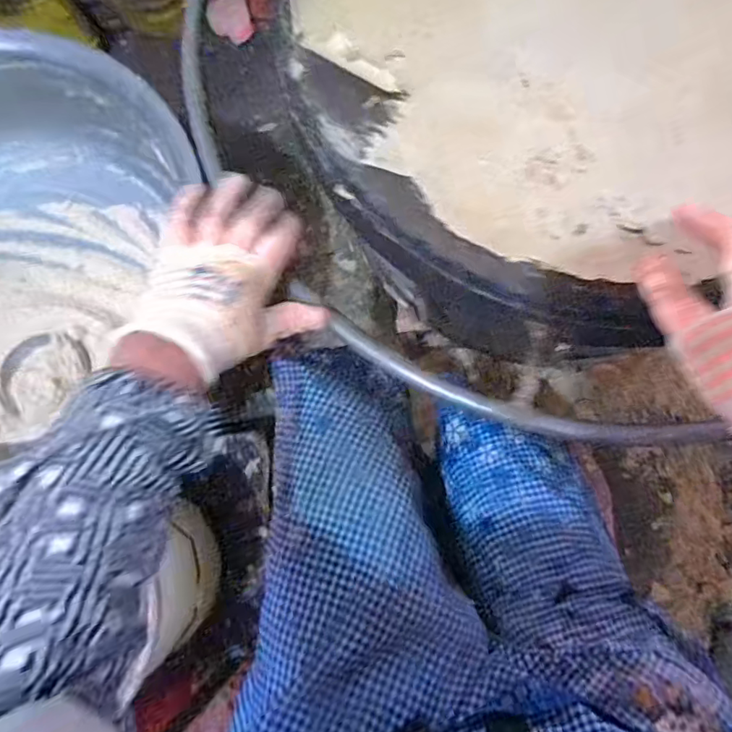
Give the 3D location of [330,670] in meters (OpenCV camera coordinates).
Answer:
(-0.022, 0.251, 0.485)

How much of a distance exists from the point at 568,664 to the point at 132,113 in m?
0.760

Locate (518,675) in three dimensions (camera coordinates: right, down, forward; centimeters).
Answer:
(11.7, 22.7, 40.3)

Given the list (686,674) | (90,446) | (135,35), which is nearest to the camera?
(90,446)

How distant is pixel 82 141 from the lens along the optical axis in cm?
81.0

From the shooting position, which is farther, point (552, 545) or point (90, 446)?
point (552, 545)

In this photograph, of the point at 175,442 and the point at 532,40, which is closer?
the point at 175,442

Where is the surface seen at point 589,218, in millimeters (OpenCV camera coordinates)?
(192, -127, 417)

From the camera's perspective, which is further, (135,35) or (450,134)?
(135,35)

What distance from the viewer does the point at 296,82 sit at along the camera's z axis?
1.554 ft

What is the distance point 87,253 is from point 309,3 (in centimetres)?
50.8

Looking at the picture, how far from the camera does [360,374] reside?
56.0cm

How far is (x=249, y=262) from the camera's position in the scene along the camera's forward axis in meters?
0.428

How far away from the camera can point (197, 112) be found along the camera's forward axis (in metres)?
0.513

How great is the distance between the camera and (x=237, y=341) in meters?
0.409

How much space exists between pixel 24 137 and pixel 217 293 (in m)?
0.608

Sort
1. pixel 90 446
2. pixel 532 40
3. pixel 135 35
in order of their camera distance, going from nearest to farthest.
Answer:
pixel 90 446
pixel 532 40
pixel 135 35

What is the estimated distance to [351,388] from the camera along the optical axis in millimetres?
559

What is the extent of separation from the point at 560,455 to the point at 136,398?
1.275 feet

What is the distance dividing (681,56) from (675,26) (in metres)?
0.037

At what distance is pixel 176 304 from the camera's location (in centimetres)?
39.8

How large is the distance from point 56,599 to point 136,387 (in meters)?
0.113

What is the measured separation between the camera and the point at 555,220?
42.4 cm
